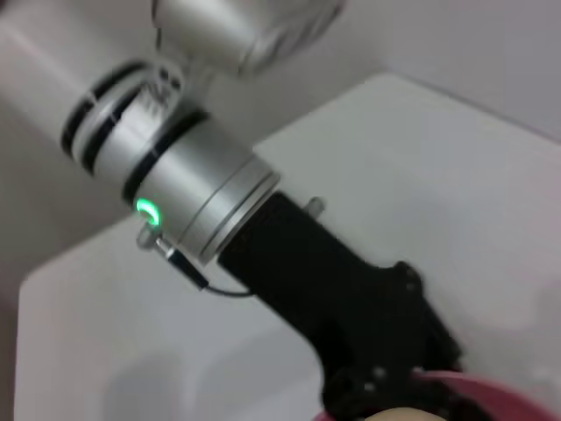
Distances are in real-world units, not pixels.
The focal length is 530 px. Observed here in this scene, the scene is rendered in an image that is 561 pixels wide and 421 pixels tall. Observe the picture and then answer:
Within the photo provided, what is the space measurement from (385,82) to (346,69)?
0.098m

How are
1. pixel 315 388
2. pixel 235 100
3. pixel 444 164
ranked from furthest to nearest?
1. pixel 235 100
2. pixel 444 164
3. pixel 315 388

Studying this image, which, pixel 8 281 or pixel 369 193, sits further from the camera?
pixel 8 281

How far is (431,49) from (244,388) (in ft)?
1.376

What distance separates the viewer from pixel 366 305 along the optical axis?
277 millimetres

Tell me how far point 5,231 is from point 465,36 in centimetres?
147.0

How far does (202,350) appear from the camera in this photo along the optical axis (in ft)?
1.639

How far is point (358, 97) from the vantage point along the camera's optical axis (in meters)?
0.764

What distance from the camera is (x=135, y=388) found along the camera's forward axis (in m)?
0.495

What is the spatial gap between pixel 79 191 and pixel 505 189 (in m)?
1.294

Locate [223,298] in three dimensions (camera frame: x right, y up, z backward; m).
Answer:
(-0.064, -0.089, -0.545)

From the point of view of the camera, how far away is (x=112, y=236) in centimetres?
72.9

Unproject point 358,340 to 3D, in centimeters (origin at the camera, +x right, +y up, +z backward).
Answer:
(3.7, -6.5, -27.0)

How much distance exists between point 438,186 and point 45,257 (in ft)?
4.806

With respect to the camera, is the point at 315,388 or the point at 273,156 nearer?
the point at 315,388

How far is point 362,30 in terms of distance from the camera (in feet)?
2.363

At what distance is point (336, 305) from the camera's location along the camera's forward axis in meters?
0.278

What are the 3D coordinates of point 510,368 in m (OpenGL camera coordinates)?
(0.155, -0.108, -0.370)

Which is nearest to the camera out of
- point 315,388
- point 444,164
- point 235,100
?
point 315,388

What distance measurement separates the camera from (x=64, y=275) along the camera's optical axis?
0.700 m

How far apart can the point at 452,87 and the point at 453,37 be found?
0.082 m

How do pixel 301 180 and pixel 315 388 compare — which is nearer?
pixel 315 388

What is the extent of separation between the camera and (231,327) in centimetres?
50.8
